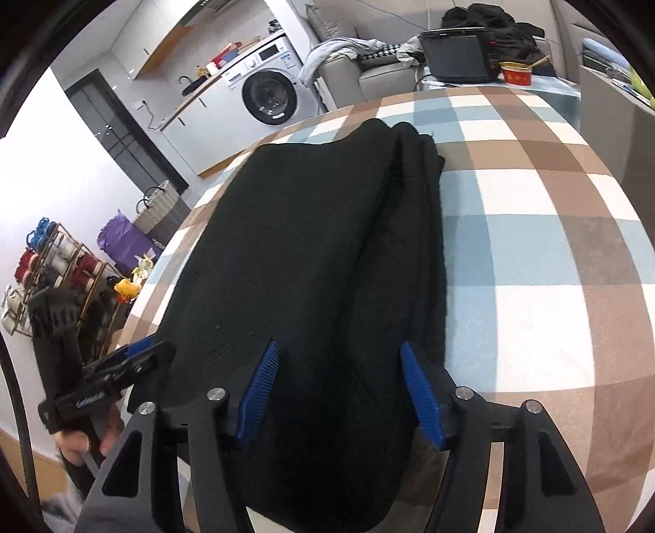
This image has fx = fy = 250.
Q1. I need to know which of the spot at (540, 328) and the spot at (479, 156) is farther from the camera.
A1. The spot at (479, 156)

Q2. Depth order question: does the spot at (172, 194) come after the spot at (536, 227) going away from the camera?
A2. Yes

Q3. So is the spot at (261, 87) further from the camera than 40 in, would you say?
A3. Yes

Q4. Check if the spot at (283, 76) is closer to camera than the spot at (446, 199).
A4. No

Q5. Please estimate how far the spot at (283, 76) lies from the spot at (536, 227).
A5. 80.3 in

Q6. how far is the spot at (261, 87) from the spot at (172, 194) in real life
A6. 46.8 in

Q7. The spot at (540, 328) from the spot at (479, 156), distance?
A7. 7.8 in

